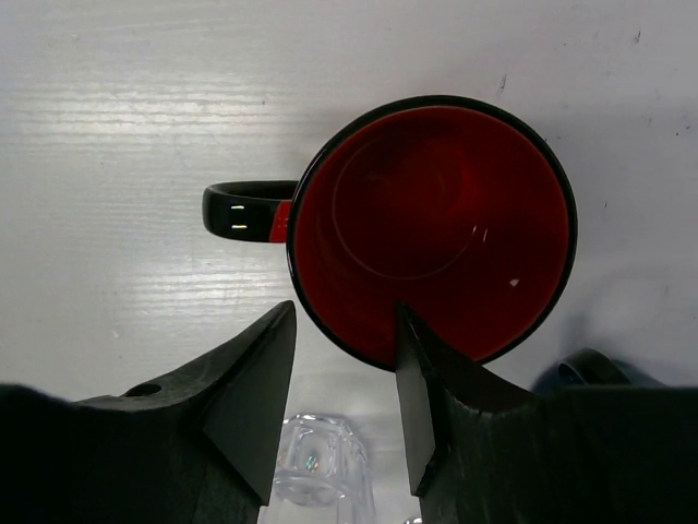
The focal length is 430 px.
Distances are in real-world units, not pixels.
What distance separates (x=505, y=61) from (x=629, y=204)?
93mm

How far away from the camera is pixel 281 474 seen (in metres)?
0.254

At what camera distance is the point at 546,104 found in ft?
0.644

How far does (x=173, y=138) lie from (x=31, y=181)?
0.076 metres

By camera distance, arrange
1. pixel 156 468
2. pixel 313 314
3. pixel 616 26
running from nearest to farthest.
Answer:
pixel 156 468 → pixel 313 314 → pixel 616 26

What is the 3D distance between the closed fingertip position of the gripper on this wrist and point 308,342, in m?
0.089

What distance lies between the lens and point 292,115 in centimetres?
19.9

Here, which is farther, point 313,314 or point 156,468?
point 313,314

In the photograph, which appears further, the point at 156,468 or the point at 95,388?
the point at 95,388

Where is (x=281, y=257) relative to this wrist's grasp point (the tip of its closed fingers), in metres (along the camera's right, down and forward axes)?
(-0.033, -0.020, 0.069)

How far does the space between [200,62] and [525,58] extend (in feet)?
0.483

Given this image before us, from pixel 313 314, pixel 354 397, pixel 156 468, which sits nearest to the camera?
pixel 156 468

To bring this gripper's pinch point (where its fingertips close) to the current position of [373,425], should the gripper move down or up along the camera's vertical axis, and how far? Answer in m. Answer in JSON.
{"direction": "down", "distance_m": 0.077}

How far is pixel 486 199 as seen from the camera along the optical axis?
0.624 ft

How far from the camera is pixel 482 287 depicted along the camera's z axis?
17.9 cm

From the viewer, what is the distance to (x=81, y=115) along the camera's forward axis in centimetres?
20.0

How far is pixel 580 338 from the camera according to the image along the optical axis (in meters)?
0.229

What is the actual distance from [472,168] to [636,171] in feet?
0.275

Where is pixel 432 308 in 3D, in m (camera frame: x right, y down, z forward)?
(0.032, 0.021, 0.186)

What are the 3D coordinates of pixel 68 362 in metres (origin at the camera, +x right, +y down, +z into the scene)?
(-0.162, 0.058, 0.237)

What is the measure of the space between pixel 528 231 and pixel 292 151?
0.112 m

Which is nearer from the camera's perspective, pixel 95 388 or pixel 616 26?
pixel 616 26

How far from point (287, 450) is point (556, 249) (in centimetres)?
19.2

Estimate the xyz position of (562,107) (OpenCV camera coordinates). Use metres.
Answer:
(0.095, -0.070, 0.197)

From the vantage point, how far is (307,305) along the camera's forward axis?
0.130 metres

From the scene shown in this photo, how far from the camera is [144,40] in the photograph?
19.1 centimetres

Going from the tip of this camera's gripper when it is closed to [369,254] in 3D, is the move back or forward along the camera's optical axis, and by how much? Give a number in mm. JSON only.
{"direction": "forward", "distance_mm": 67}
